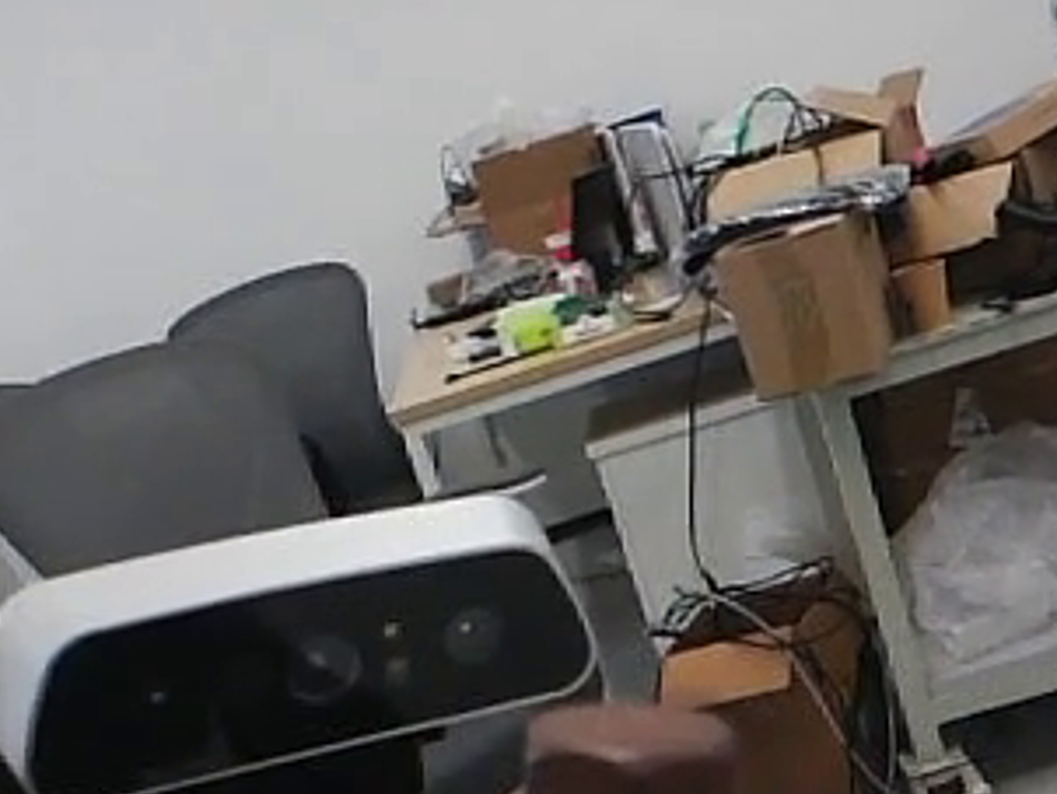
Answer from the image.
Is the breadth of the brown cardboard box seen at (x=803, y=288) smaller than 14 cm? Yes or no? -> No.
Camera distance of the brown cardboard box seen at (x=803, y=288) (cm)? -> 209
